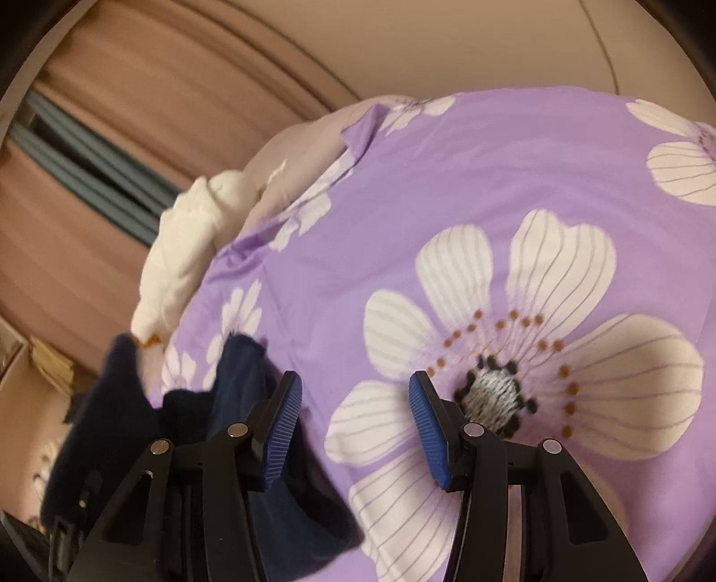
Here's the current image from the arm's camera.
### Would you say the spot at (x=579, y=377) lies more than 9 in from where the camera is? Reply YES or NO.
NO

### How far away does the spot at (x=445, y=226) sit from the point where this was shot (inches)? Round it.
Looks like 8 in.

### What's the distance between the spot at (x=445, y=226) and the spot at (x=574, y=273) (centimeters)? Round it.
It comes to 12 cm.

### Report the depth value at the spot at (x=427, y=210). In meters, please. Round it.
Estimated at 0.24 m.

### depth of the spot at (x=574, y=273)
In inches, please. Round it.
About 5 in.

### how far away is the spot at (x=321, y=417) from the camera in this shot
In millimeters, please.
Somewhere near 214 mm.

